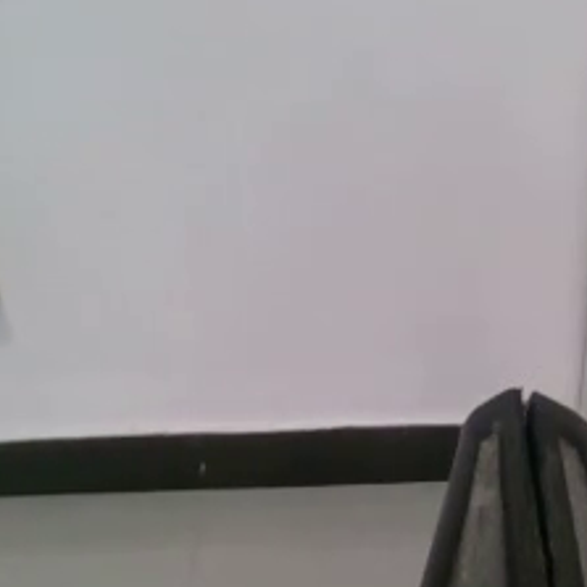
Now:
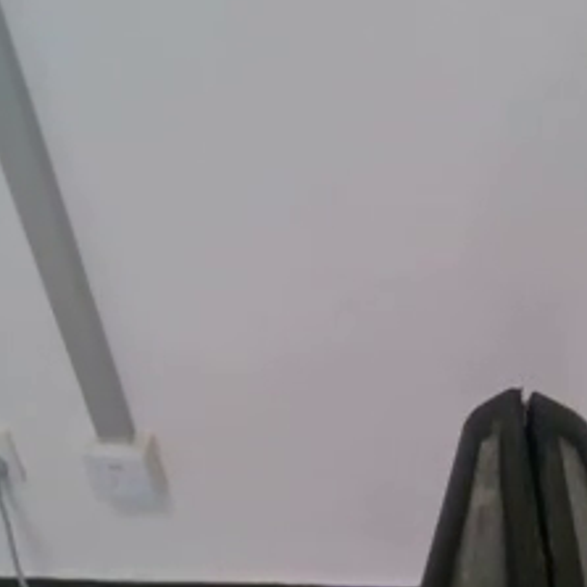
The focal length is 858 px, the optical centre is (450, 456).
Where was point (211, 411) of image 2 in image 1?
[42, 173]
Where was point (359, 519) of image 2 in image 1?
[251, 334]
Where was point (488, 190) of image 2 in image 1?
out of view
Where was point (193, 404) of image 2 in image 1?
[15, 161]
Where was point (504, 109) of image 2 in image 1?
out of view
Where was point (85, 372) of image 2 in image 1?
out of view
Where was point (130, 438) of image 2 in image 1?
out of view
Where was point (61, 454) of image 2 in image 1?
out of view
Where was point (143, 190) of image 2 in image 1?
out of view
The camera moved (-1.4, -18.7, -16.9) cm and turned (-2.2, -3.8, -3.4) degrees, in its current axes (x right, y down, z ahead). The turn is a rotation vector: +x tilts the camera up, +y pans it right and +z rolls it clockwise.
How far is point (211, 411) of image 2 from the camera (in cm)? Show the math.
In image 1: (42, 173)
Lens distortion: small
Without the rotation = (42, 173) rotated by (2.2, 3.8, 3.4) degrees = (123, 123)
Shift in y = 123 - 411 = -288 px
Pixels from centre = 123 - 456 = -333 px
Depth = (focal length × move down - pixels from centre × move ahead) / shift = (858 × (-18.7) - (-333) × (-16.9)) / (-288) = (-16044.6 - 5627.7) / (-288) = -21672.3 / (-288) = 75.3 cm
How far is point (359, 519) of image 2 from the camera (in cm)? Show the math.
In image 1: (251, 334)
Lens distortion: small
Without the rotation = (251, 334) rotated by (2.2, 3.8, 3.4) degrees = (318, 292)
Shift in y = 292 - 519 = -227 px
Pixels from centre = 292 - 456 = -164 px
Depth = (focal length × move down - pixels from centre × move ahead) / shift = (858 × (-18.7) - (-164) × (-16.9)) / (-227) = (-16044.6 - 2771.6) / (-227) = -18816.2 / (-227) = 82.9 cm
